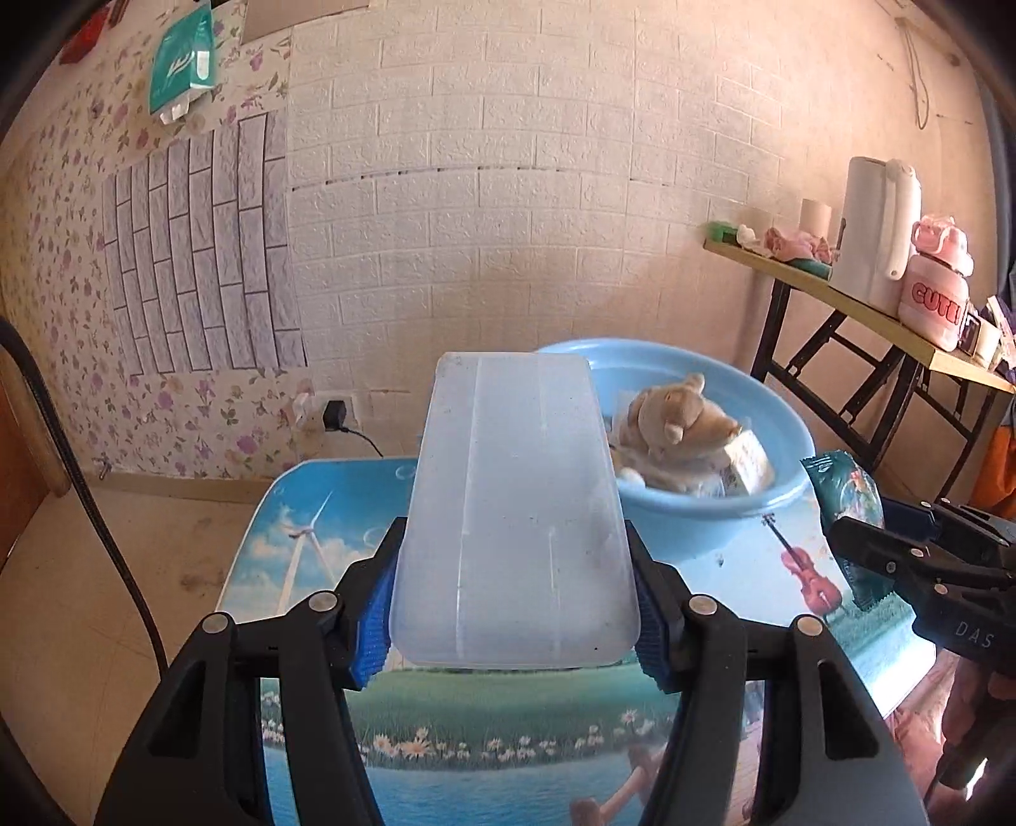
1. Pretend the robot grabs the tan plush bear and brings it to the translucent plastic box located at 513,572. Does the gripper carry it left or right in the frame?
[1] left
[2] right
1
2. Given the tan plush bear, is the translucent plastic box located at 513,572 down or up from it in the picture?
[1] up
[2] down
2
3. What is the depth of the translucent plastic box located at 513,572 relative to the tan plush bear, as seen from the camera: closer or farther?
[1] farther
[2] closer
2
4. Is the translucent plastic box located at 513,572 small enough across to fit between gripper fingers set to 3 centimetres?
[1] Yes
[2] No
2
